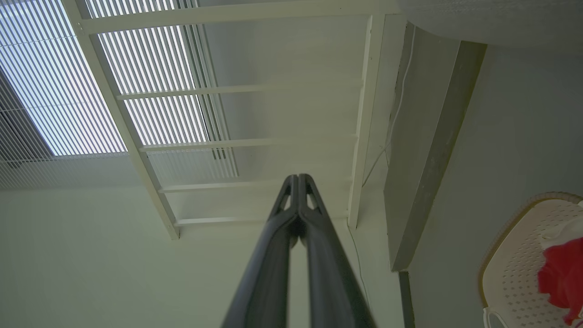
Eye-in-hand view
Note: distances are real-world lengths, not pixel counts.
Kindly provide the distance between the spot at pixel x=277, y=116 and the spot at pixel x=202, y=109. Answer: 0.313 m
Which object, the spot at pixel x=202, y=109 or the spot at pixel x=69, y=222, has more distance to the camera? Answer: the spot at pixel x=69, y=222
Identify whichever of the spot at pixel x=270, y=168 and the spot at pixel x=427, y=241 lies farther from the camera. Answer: the spot at pixel x=270, y=168
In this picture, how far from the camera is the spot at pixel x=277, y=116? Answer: 1.002 m
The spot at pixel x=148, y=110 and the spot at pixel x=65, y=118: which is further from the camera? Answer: the spot at pixel x=65, y=118
